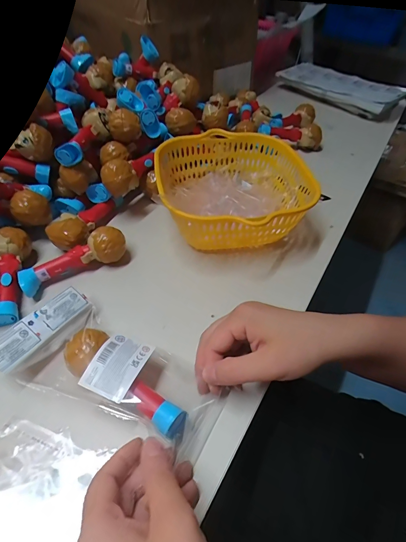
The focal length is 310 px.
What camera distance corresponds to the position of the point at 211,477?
9.61 inches

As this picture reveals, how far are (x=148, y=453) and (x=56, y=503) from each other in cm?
8.6

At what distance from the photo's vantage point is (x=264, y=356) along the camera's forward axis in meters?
0.243

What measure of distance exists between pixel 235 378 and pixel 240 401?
0.132ft

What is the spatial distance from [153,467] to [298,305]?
9.67 inches

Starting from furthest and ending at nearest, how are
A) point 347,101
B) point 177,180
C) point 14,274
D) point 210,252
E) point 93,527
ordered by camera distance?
1. point 347,101
2. point 177,180
3. point 210,252
4. point 14,274
5. point 93,527

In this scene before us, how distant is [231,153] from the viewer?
1.546 feet

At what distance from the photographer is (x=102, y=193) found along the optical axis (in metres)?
0.418

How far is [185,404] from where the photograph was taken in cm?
27.9

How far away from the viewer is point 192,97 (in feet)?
1.596

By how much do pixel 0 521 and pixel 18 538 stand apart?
0.018 metres

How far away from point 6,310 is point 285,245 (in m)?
0.340

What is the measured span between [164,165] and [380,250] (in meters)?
1.471

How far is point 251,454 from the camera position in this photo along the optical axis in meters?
0.403

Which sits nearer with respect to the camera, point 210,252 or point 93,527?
point 93,527

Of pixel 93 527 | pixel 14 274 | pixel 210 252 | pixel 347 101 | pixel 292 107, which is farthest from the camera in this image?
pixel 292 107

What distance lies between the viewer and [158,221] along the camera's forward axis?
1.432 ft

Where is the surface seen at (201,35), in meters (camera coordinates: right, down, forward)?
(-0.003, -0.438, 0.570)

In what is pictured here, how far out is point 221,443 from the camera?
0.260 meters

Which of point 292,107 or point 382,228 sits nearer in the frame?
point 292,107

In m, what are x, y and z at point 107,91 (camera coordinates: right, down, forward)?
(-0.160, -0.301, 0.513)

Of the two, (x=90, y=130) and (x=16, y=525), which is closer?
(x=16, y=525)

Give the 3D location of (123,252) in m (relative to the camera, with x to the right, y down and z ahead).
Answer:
(-0.098, -0.023, 0.379)
